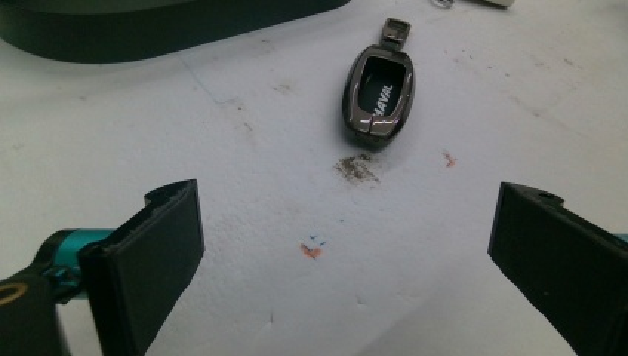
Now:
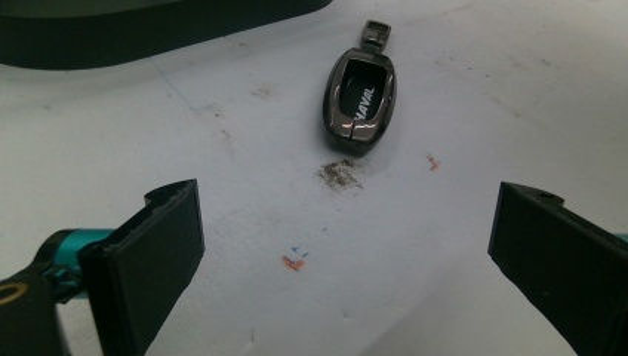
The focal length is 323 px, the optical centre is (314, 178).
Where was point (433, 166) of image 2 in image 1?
[449, 163]
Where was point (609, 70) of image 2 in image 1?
out of view
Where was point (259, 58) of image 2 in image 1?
[281, 54]
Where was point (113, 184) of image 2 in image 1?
[143, 171]
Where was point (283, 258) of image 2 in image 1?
[301, 246]
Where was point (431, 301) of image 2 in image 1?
[444, 293]
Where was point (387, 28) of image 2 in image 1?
[407, 26]
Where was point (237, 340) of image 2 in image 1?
[257, 320]
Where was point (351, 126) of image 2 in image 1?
[370, 122]
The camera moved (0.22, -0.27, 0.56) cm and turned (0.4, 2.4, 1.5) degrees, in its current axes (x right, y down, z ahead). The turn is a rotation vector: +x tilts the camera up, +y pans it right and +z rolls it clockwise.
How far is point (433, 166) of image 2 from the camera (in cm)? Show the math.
Same point in image 1: (449, 163)
Lens distortion: small
With the camera's turn undone = (449, 163) rotated by (-0.4, -2.4, -1.5) degrees = (433, 162)
Parallax in y = 162 - 166 = -4 px, too small to triangulate
Depth by eye: about 18.1 cm
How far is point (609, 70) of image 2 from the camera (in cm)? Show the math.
Same point in image 1: out of view, so can't triangulate
Depth by eye: about 28.9 cm
